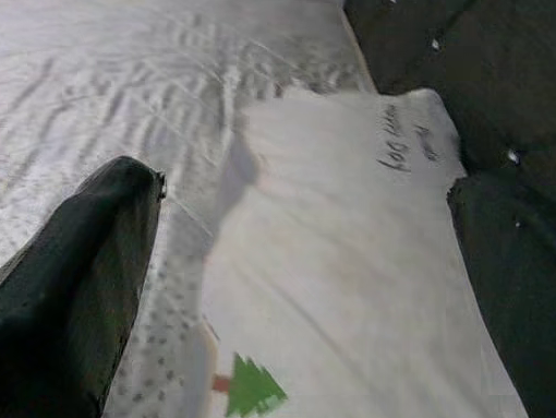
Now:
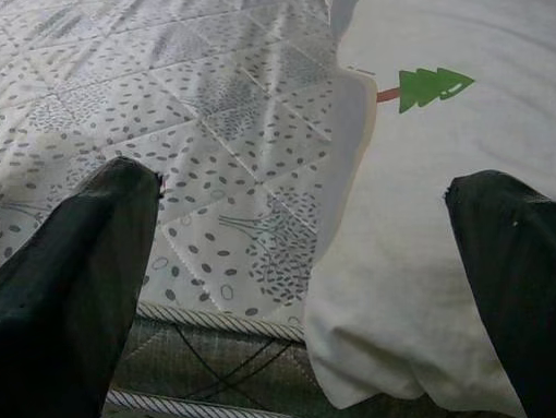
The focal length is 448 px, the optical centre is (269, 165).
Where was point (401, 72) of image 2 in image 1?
[236, 356]
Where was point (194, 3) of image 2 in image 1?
[91, 155]
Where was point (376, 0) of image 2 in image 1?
[235, 233]
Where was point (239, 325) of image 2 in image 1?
out of view
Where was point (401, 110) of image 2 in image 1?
[226, 414]
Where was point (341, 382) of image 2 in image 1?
out of view
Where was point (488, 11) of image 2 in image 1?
[314, 297]
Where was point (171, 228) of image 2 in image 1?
out of view
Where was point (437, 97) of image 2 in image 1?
[255, 409]
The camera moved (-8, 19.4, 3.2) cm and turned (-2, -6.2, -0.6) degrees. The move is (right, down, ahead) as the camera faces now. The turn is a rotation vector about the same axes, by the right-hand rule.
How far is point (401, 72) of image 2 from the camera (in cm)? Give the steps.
Same point in image 1: (236, 356)
Lens distortion: small
Without the rotation = (236, 356) rotated by (2, 6.2, 0.6) degrees = (283, 337)
Disparity in y = 337 - 72 = 265 px
Pixels from centre = 337 - 165 = 172 px
Depth = (focal length * move down - pixels from centre * move ahead) / disparity = (448 * 19.4 - 172 * 3.2) / 265 = (8691.2 - 550.4) / 265 = 8140.8 / 265 = 30.7 cm
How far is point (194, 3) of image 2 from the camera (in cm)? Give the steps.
Same point in image 1: (91, 155)
Lens distortion: small
Without the rotation = (91, 155) rotated by (2, 6.2, 0.6) degrees = (145, 138)
Disparity in y = 138 - 3 = 135 px
Pixels from centre = 138 - 165 = -27 px
Depth = (focal length * move down - pixels from centre * move ahead) / disparity = (448 * 19.4 - (-27) * 3.2) / 135 = (8691.2 - (-86.4)) / 135 = 8777.6 / 135 = 65.0 cm
